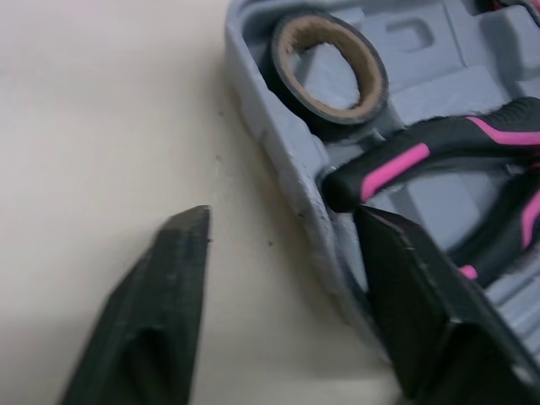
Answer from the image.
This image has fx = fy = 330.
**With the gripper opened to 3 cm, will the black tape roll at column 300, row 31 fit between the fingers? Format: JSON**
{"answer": false}

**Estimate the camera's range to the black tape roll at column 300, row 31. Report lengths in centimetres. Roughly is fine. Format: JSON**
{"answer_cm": 10}

